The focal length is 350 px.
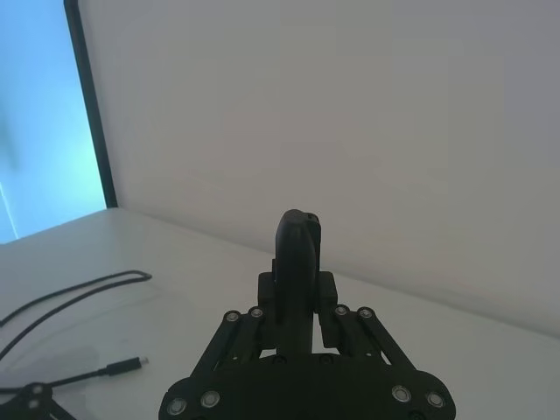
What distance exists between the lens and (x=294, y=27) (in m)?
0.438

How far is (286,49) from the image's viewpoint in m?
0.453

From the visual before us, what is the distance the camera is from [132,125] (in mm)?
672

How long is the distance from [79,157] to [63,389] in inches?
30.99

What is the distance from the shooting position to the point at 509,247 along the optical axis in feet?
1.267

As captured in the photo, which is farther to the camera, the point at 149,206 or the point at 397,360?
the point at 149,206

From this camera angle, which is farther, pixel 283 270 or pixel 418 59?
pixel 418 59

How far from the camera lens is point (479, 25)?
0.336 metres

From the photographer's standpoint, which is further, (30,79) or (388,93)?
(30,79)

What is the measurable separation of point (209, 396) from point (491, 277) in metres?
0.413

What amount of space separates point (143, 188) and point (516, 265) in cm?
65.6

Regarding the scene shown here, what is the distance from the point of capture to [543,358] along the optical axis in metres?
0.341

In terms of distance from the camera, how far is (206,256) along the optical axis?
0.544 m

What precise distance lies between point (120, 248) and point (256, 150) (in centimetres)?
28.3

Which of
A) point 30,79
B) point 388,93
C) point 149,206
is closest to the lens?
point 388,93

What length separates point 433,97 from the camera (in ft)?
1.242

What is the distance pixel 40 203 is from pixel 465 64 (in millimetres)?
1298

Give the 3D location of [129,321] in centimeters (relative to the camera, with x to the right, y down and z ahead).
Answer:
(-17.6, 12.9, 39.4)

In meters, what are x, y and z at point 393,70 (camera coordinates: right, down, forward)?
(0.128, -0.160, 0.392)

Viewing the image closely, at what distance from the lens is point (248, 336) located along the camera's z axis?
13.4 cm

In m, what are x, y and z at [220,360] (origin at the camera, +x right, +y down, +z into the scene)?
(-0.022, 0.054, 0.122)

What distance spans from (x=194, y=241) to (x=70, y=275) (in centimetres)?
19.1

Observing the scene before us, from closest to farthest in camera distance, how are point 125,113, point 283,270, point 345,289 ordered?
point 283,270, point 345,289, point 125,113
